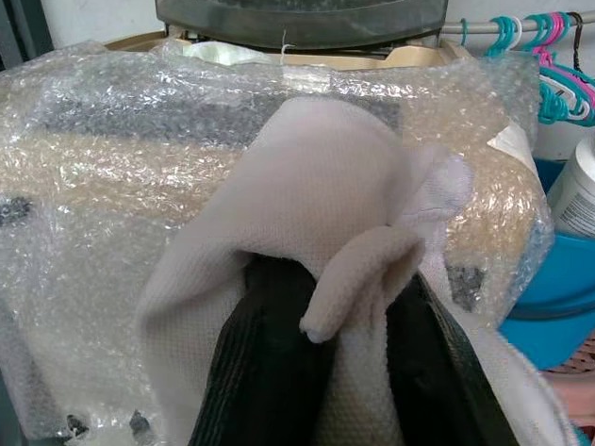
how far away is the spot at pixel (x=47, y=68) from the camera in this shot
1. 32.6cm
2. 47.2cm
1
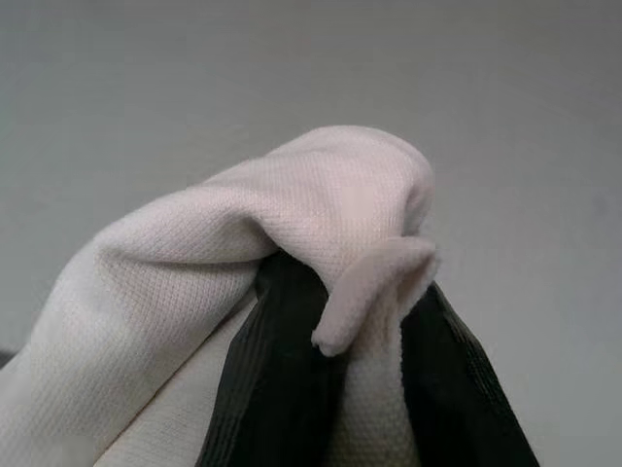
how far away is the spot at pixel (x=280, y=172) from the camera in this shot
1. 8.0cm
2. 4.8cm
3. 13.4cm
1
